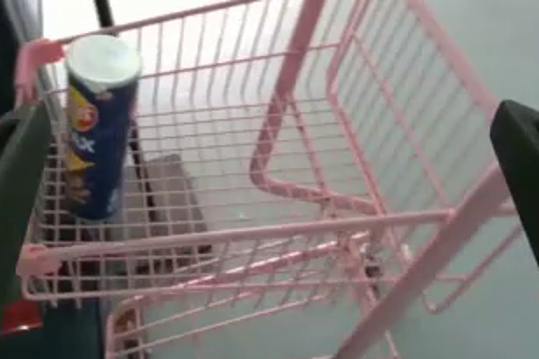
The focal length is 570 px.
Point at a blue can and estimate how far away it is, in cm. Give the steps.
Location: (98, 126)
Opposite edges: (70, 128), (130, 128)
Size in pixels = 130 - 70 = 60 px
Actual size ~ 5.5 cm
Depth = focal length * actual size / size in pixels = 570 * 5.5 / 60 = 52.2 cm
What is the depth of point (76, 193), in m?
0.608
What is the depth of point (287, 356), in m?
1.137
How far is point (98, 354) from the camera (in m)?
1.036
